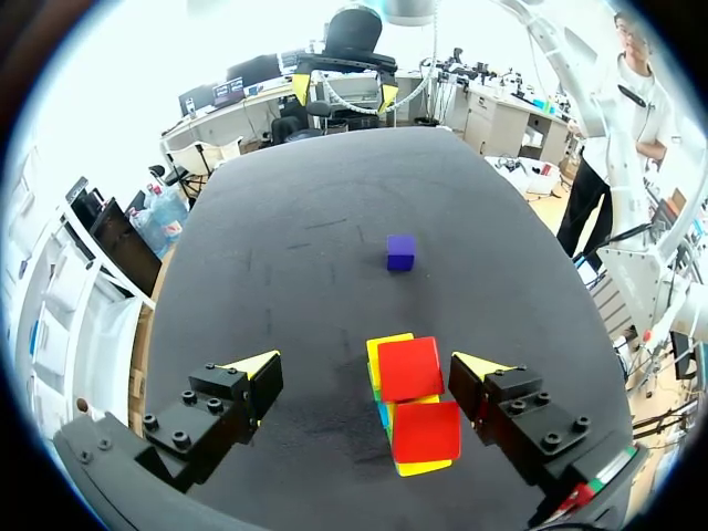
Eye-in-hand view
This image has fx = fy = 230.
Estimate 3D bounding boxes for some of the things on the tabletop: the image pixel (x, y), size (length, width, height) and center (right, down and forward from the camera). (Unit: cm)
1. purple cube: [401, 248], [3.1, 3.1, 3.0], [5.6, -1.3, 27.9] cm

